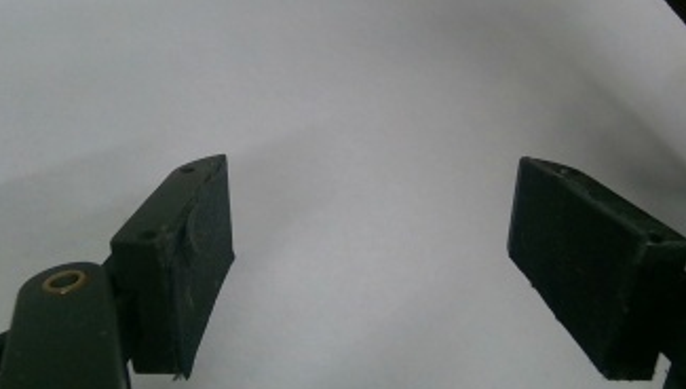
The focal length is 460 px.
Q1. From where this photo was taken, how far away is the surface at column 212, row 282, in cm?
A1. ~8.8 centimetres.

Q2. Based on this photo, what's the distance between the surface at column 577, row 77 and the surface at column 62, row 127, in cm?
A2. ~30.9 centimetres.

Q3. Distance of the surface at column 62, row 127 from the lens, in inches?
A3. ~5.3 inches.

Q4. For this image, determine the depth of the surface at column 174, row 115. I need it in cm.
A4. ~15.5 centimetres.

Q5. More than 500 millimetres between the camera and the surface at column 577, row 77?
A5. No.

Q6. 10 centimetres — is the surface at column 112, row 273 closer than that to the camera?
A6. Yes.

